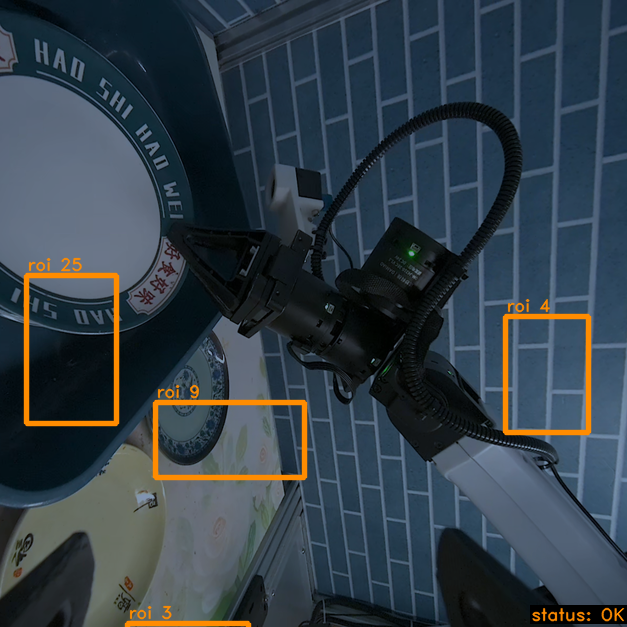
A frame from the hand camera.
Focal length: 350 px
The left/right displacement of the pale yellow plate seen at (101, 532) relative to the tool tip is 5.3 inches to the left.
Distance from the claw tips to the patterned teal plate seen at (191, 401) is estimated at 13.1 inches.
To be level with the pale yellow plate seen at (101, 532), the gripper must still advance 5.5 inches.
